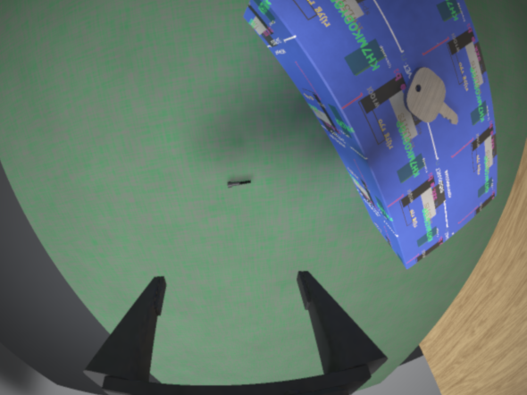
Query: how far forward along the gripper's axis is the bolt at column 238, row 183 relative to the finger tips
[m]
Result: 0.082
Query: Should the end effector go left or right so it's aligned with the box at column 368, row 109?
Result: right
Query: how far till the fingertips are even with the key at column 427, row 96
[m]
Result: 0.017
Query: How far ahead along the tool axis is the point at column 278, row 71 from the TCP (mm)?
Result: 85
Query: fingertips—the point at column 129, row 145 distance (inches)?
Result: 4.7
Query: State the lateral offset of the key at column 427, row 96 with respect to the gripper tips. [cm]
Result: 9.8 right
